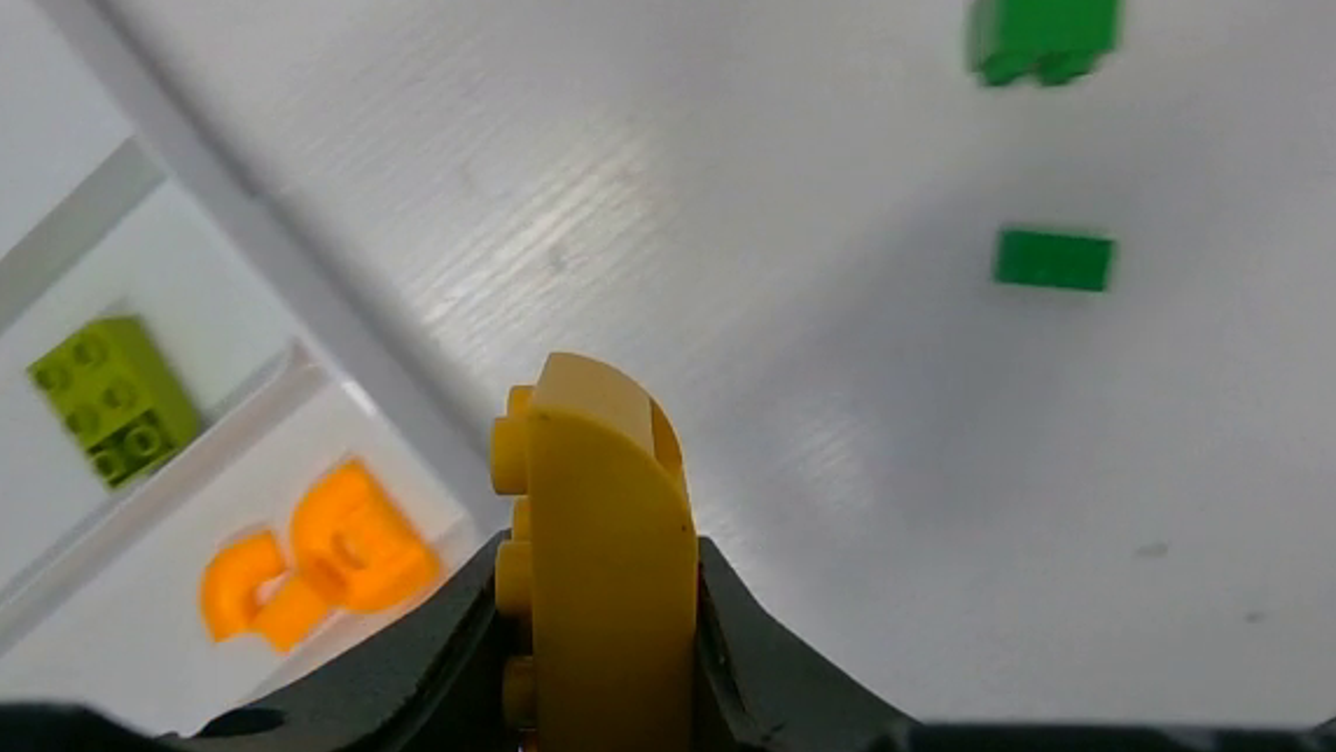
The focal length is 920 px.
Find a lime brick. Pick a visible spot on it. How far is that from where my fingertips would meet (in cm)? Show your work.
Where the fingertips would meet: at (605, 551), depth ≈ 14.9 cm
Lime brick: at (115, 398), depth ≈ 28.8 cm
Ahead = object depth - fingertip depth = 28.8 - 14.9 = 13.9 cm
Right of the fingertips ≈ -16.1 cm
Down from the fingertips ≈ -3.2 cm
Straight-line distance = √(ahead² + right² + down²) = √(13.9² + (-16.1)² + (-3.2)²) = 21.5 cm
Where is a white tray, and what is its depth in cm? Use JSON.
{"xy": [38, 227], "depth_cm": 29.9}
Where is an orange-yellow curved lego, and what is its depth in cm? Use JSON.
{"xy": [601, 603], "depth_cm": 10.8}
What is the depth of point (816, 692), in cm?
8.3
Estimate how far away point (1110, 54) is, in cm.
26.3
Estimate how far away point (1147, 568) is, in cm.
29.3
